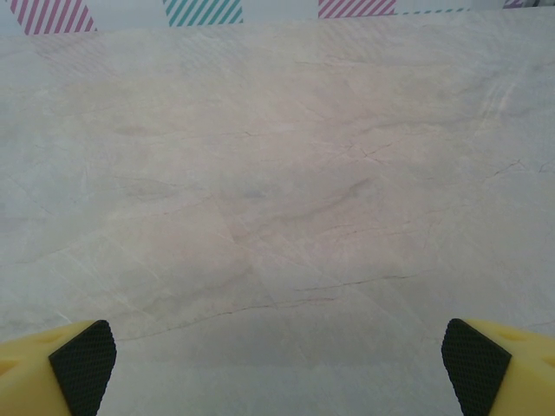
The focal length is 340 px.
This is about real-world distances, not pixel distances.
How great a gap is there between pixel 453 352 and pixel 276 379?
0.087 metres

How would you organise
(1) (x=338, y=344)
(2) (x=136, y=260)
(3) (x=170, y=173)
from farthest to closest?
(3) (x=170, y=173)
(2) (x=136, y=260)
(1) (x=338, y=344)

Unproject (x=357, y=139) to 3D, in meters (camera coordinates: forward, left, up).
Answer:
(0.247, -0.061, 0.051)

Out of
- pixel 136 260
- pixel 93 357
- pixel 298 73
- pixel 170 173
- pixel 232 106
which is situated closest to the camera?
pixel 93 357

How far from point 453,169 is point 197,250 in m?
0.172

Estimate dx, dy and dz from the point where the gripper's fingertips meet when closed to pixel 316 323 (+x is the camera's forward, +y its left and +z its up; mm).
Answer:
(73, -19, -21)

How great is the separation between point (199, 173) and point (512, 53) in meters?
0.302

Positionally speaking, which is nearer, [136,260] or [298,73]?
[136,260]

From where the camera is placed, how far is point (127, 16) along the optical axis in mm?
376

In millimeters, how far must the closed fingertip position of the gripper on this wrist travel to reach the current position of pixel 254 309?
81

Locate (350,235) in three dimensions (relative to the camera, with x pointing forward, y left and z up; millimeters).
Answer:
(197, -45, -15)

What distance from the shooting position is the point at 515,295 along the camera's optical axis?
0.555 feet

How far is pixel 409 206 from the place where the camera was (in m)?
0.207

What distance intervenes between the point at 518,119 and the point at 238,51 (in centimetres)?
24.9

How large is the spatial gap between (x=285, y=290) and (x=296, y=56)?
0.781 feet

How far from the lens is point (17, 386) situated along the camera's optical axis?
61 millimetres

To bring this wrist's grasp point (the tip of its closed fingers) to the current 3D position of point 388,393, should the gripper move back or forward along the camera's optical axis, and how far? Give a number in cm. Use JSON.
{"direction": "forward", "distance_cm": 5.3}

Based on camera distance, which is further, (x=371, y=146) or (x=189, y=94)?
(x=189, y=94)

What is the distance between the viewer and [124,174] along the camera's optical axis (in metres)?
0.238

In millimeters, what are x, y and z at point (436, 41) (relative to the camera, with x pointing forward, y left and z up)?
(328, -159, 164)

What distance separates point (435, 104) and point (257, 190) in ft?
0.533

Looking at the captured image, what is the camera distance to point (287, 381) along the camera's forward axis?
0.493 feet

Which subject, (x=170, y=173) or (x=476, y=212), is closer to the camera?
(x=476, y=212)

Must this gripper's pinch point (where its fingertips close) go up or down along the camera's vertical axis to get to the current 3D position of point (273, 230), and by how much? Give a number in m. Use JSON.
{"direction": "up", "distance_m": 0.023}

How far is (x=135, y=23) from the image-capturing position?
38.1 centimetres

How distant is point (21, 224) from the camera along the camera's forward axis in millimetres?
214

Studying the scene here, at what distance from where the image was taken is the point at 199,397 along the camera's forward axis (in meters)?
0.149
